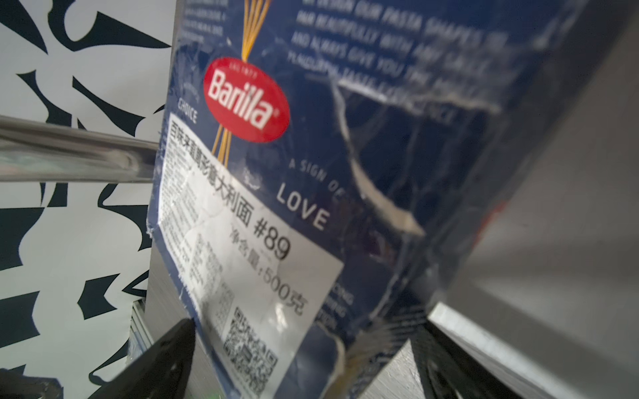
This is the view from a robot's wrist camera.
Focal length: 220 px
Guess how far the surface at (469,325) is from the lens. 151 millimetres
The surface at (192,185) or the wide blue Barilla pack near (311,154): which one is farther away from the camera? the surface at (192,185)
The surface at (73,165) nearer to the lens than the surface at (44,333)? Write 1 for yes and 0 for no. 1
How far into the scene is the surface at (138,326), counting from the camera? 552 millimetres
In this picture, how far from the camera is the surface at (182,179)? 104 millimetres
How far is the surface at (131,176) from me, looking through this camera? 138 millimetres
